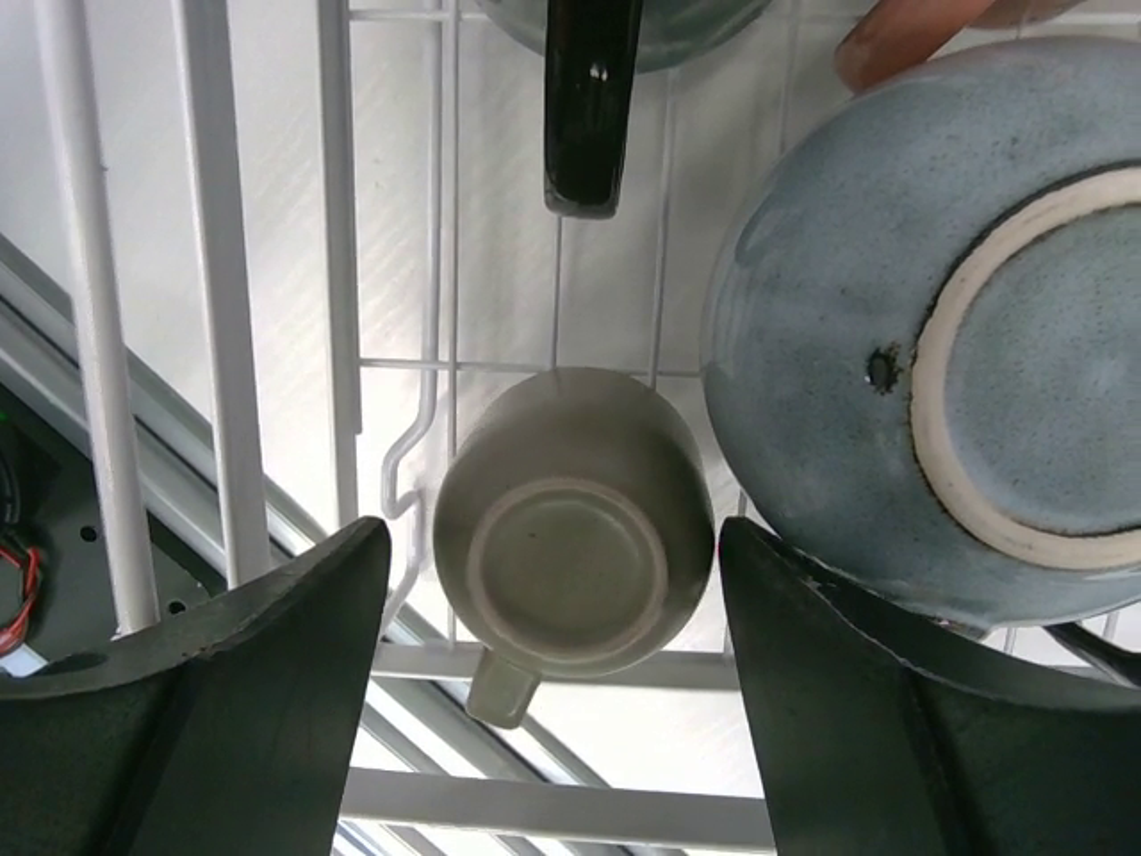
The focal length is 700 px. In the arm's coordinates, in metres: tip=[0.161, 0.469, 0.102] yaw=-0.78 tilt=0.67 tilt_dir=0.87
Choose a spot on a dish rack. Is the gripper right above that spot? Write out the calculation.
Dish rack: at (521, 789)
Where the gripper would land: (552, 528)
Offset right in the image ~ -0.006 m
Offset up in the image ~ -0.058 m
Image right, in the arm's axes = (cos(yaw), sin(yaw)) = (cos(-0.78), sin(-0.78)) = (0.711, -0.703)
Image up, in the arm's axes = (-sin(yaw), cos(yaw)) = (0.703, 0.711)
Move = offset right * image right + offset up * image up = -0.006 * (0.711, -0.703) + (-0.058) * (0.703, 0.711) = (-0.045, -0.037) m
New position = tip + move = (0.161, 0.469) + (-0.045, -0.037) = (0.116, 0.432) m
Distance to move = sqrt((-0.045)**2 + (-0.037)**2) = 0.058 m
Lined up (within 0.02 m)? 0.058 >= 0.02, so no
